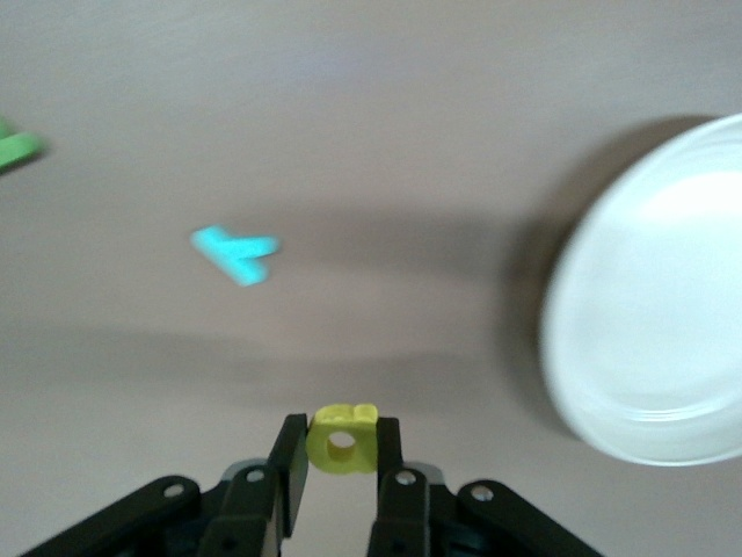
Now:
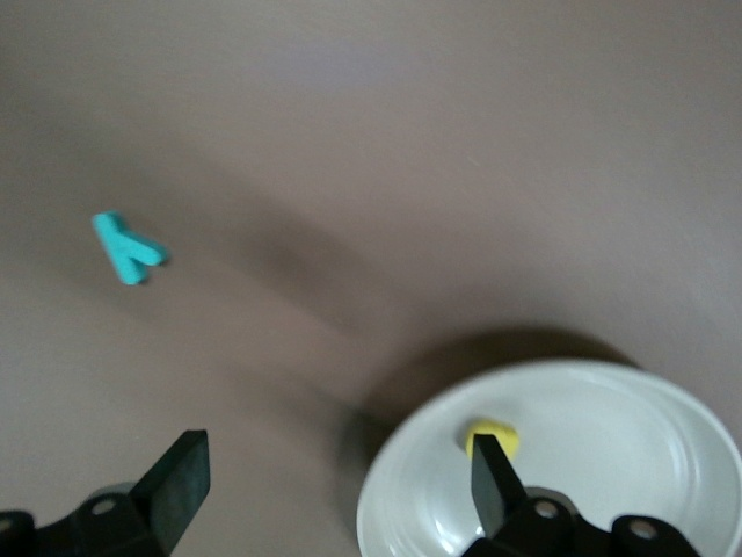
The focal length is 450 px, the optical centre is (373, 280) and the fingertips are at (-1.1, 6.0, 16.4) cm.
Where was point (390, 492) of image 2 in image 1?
[574, 355]
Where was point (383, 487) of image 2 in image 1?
[567, 354]
